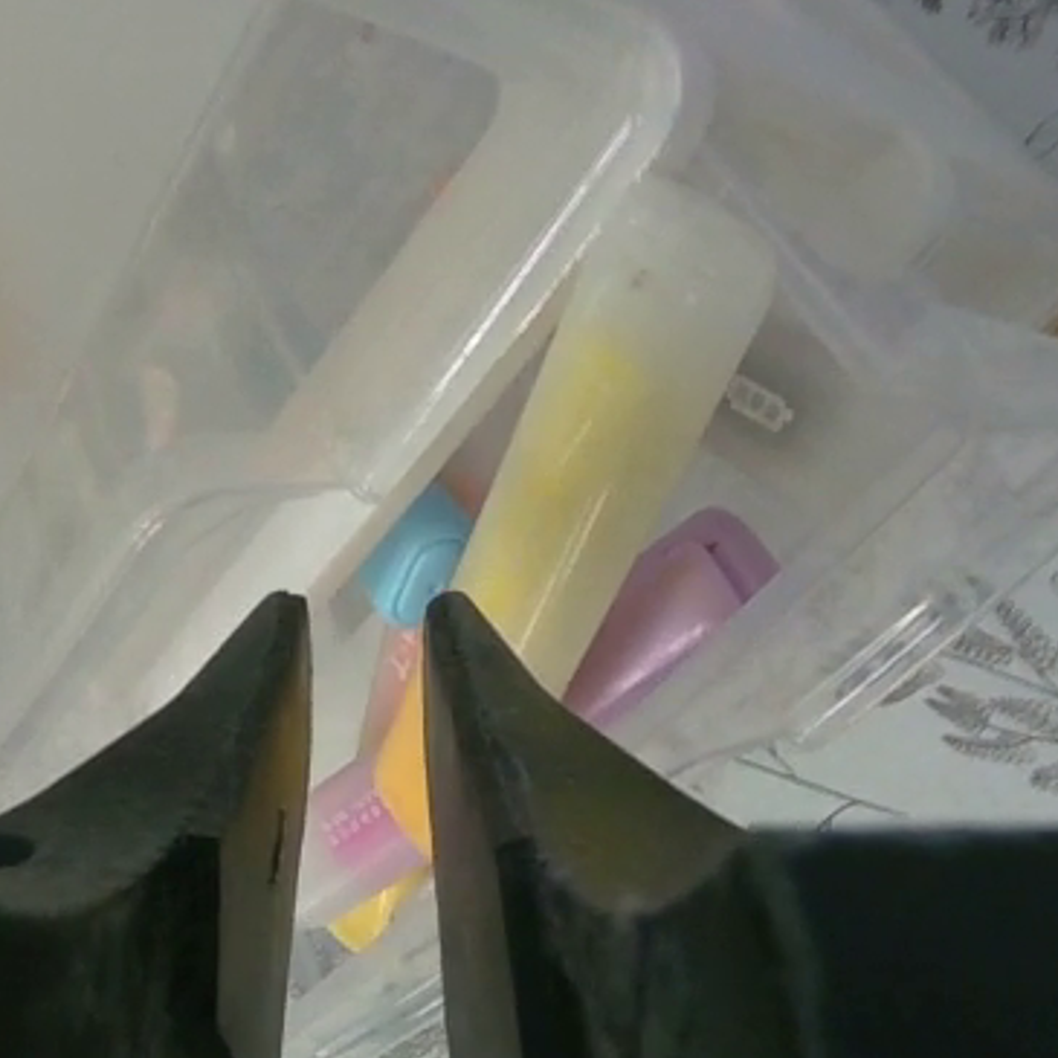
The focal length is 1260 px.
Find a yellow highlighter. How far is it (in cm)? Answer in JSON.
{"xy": [679, 268], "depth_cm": 15.1}
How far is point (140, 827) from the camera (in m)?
0.08
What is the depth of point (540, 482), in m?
0.17
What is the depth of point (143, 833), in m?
0.08
